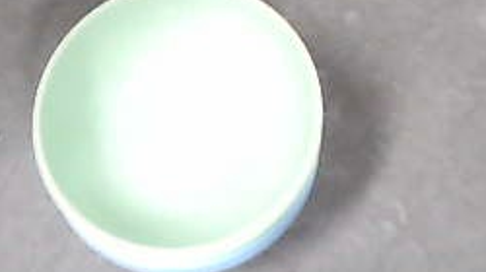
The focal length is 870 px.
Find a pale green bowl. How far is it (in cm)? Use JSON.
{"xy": [179, 103], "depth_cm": 48.3}
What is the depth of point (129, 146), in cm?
48.3
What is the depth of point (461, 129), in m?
0.47
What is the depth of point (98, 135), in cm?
46.7
